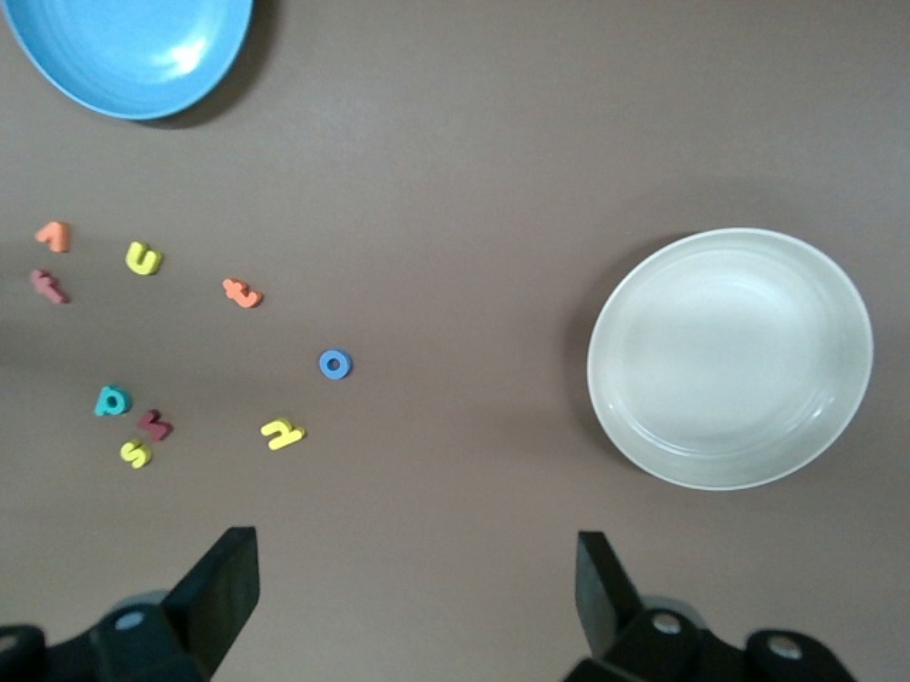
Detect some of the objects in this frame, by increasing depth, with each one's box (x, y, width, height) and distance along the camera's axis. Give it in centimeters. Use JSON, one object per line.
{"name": "white plate", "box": [587, 227, 286, 263], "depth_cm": 41.6}
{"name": "blue plate", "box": [1, 0, 252, 119], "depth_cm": 42.5}
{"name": "yellow letter", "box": [125, 242, 37, 34], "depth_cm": 46.1}
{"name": "yellow letter", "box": [260, 419, 46, 31], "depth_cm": 47.7}
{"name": "yellow letter", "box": [121, 439, 31, 30], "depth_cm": 50.5}

